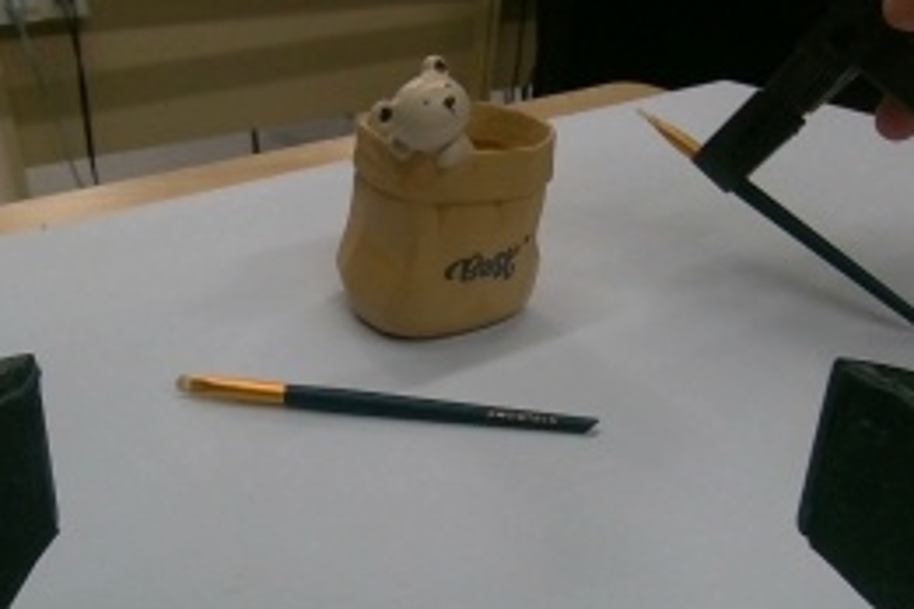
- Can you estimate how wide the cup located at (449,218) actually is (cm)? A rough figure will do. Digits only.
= 7
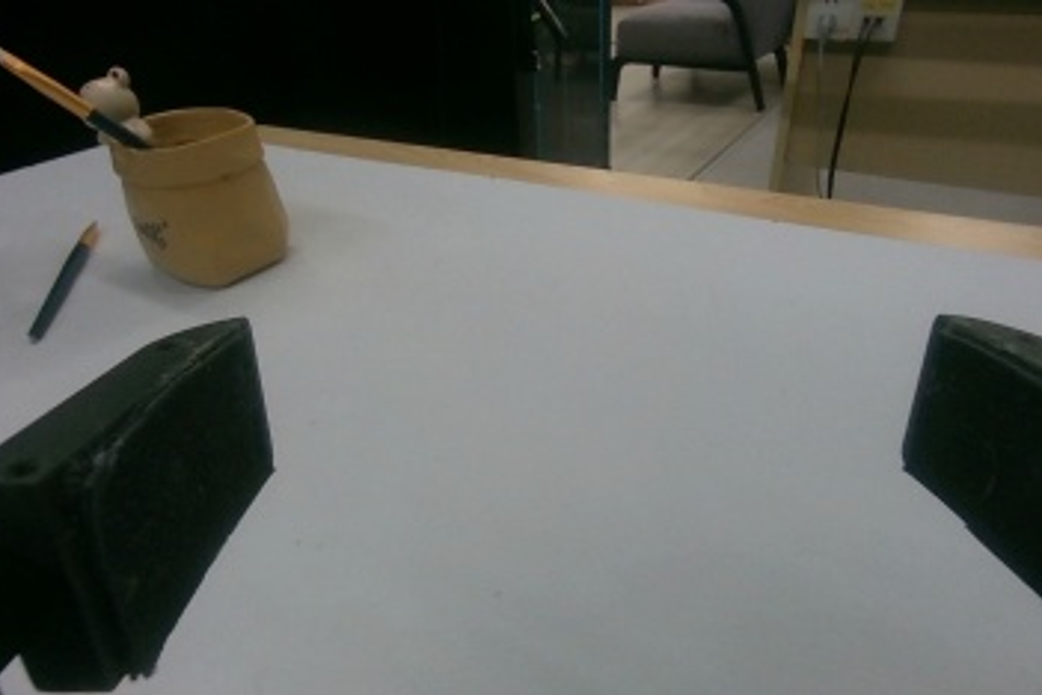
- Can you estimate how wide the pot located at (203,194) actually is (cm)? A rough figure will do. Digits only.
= 7
